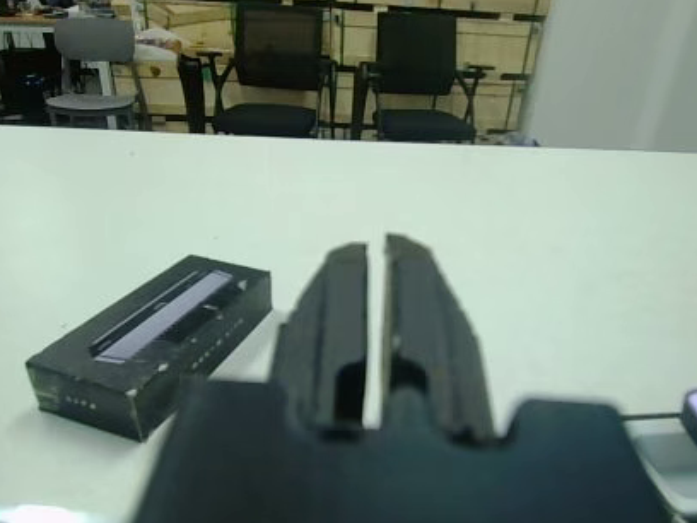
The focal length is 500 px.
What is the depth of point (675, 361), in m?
0.27
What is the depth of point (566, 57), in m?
2.05
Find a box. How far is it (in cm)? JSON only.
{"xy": [111, 375], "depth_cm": 19.9}
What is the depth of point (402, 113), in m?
2.10
